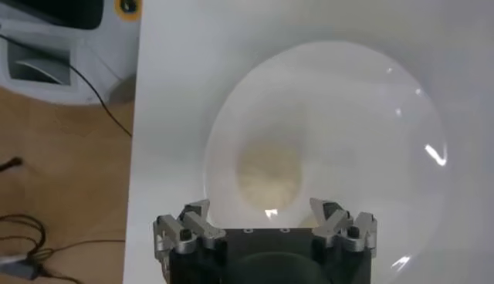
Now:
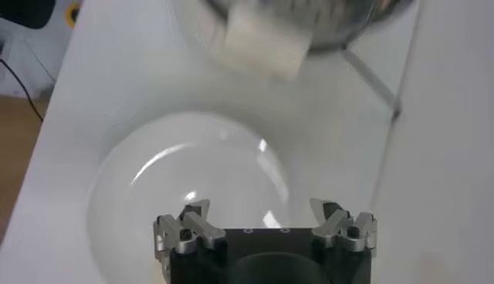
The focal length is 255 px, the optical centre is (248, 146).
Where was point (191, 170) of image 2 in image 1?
[314, 125]
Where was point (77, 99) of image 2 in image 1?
[167, 61]
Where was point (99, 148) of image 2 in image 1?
[203, 116]
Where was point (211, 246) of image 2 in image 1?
on the gripper
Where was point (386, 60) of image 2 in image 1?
out of view
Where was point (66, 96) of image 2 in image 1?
[155, 59]
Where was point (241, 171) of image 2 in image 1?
[376, 115]
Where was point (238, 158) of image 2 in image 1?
[370, 99]
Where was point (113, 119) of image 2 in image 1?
[212, 77]
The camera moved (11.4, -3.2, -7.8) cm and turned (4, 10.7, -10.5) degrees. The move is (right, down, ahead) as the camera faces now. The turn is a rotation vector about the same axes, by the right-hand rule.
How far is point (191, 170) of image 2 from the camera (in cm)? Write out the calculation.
In image 1: (314, 125)
Lens distortion: small
Corrected for the turn = (314, 125) rotated by (-4, -10.7, 10.5) degrees = (266, 151)
Parallax in x = 266 - 191 = 75 px
Pixels from centre = 266 - 248 = 18 px
Depth = (focal length * move right - pixels from centre * move ahead) / parallax = (255 * 11.4 - 18 * (-7.8)) / 75 = (2907 - (-140.4)) / 75 = 3047.4 / 75 = 40.6 cm
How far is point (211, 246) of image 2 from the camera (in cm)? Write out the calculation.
In image 1: it moves with the camera, so can't triangulate
Estimated depth ≈ 14.9 cm
